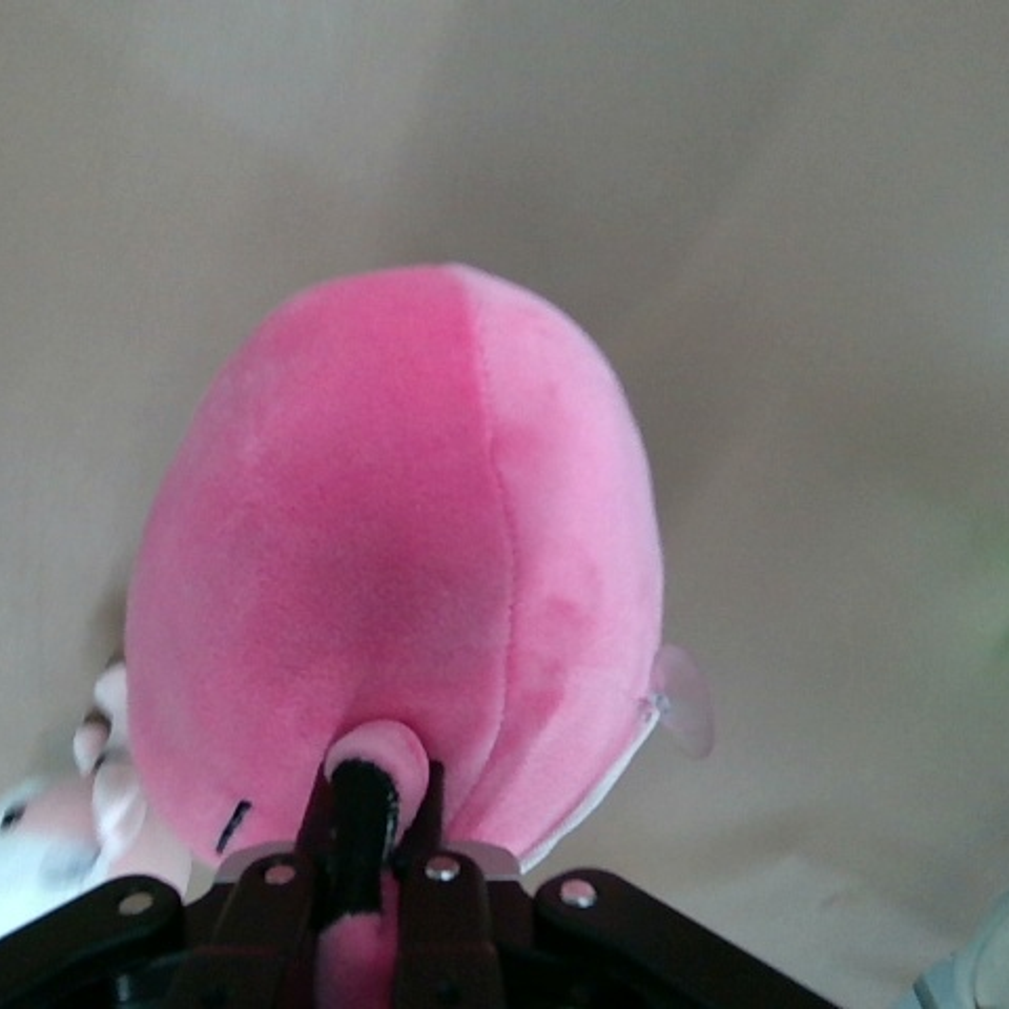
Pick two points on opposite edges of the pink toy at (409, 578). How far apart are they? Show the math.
Physical span ≈ 12.2 cm
Opposite edges: (128, 651), (655, 515)
Span in the image = sqrt((655 - 128)^2 + (651 - 515)^2) = 544 px
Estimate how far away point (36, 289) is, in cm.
39.7
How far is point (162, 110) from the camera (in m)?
0.37
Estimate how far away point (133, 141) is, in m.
0.37
